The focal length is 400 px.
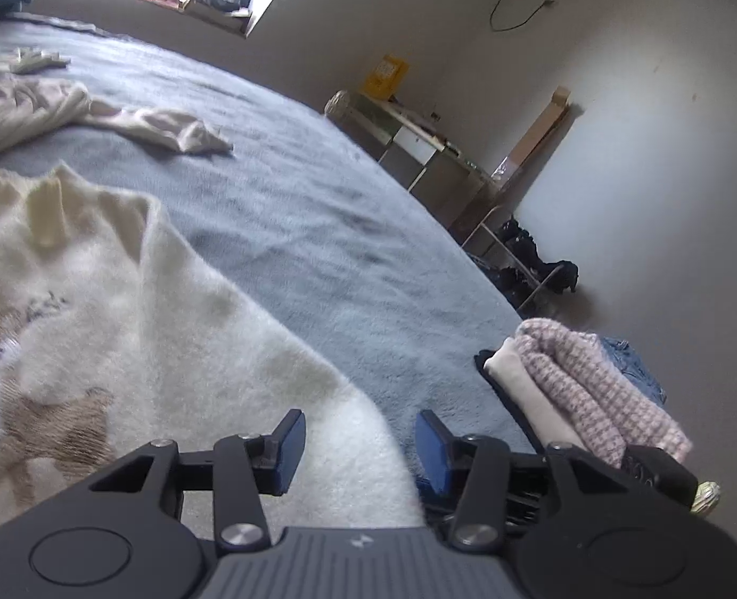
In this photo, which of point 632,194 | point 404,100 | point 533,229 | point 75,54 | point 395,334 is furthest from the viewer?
point 404,100

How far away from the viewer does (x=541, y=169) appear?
1.81m

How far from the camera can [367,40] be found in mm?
1891

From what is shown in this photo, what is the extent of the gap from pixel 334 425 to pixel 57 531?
0.673 feet

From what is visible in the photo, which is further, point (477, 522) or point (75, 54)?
point (75, 54)

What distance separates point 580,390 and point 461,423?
159 millimetres

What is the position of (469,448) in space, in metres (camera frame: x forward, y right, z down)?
(0.097, 0.027, 0.039)

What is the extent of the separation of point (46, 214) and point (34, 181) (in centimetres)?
4.8

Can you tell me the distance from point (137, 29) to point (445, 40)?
69.32 inches

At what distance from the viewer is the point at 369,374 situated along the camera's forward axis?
348 millimetres

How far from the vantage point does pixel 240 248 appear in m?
0.39

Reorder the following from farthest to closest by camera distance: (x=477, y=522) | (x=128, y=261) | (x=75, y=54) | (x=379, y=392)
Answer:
(x=75, y=54) > (x=379, y=392) > (x=128, y=261) > (x=477, y=522)

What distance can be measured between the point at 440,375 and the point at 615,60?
2.19 m

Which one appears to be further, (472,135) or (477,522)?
(472,135)

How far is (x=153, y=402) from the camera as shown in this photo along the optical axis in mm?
183

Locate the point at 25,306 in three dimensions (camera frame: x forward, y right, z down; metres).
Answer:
(0.173, -0.208, 0.000)

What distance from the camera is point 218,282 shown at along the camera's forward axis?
0.28 meters

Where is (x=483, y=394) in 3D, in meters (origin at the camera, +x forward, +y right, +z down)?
(0.448, 0.138, 0.111)

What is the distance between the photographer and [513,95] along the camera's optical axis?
193.1cm

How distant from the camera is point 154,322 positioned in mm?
221

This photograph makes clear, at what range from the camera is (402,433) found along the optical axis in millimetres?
307

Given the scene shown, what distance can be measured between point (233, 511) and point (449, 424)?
0.32m

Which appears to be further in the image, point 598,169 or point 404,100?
point 404,100
